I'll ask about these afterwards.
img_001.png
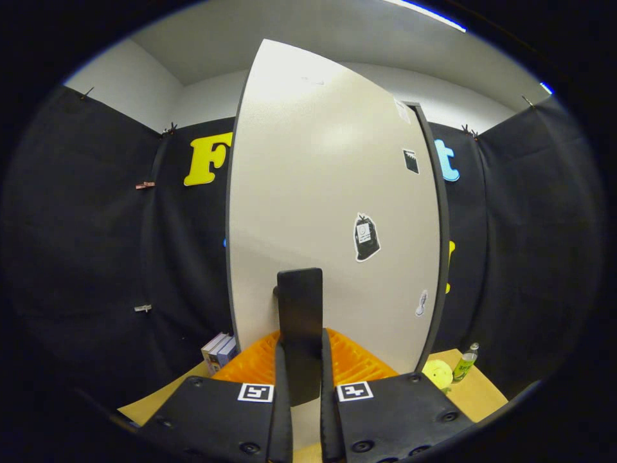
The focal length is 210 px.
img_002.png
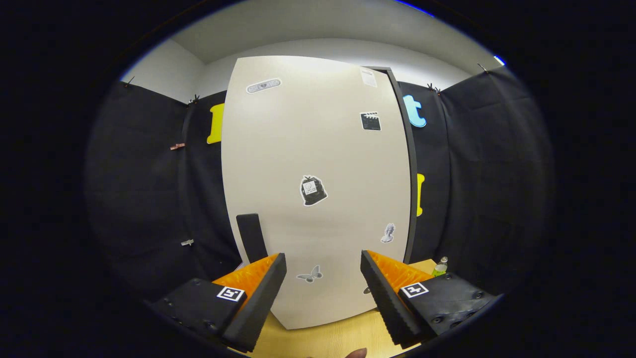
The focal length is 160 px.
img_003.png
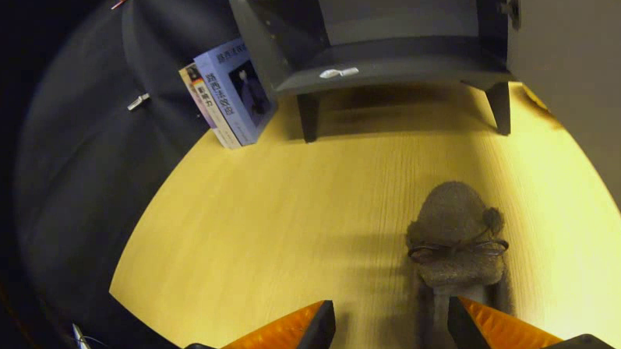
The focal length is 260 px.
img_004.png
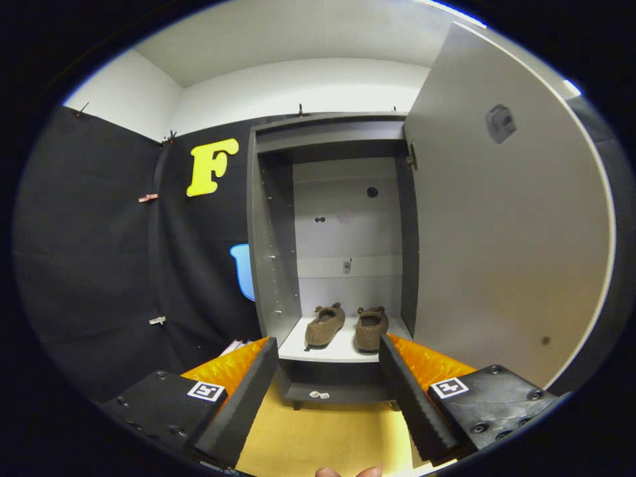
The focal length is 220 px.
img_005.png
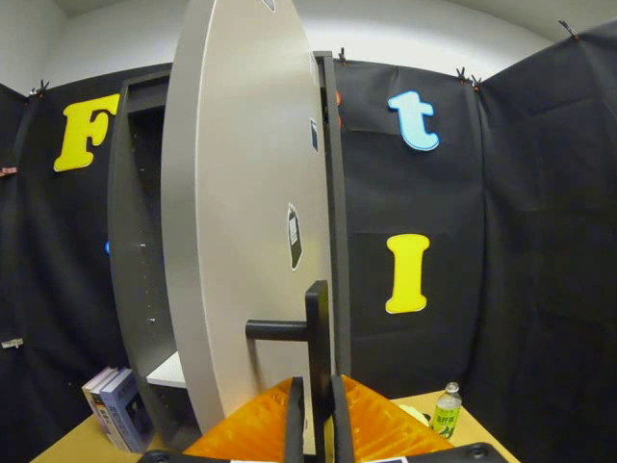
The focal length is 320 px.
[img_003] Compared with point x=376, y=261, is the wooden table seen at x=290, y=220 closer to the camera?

no

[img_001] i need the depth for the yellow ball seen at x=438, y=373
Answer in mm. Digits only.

428

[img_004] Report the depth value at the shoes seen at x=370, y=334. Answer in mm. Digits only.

457

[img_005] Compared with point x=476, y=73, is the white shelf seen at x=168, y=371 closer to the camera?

yes

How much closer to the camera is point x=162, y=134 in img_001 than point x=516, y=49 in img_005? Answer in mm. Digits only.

269

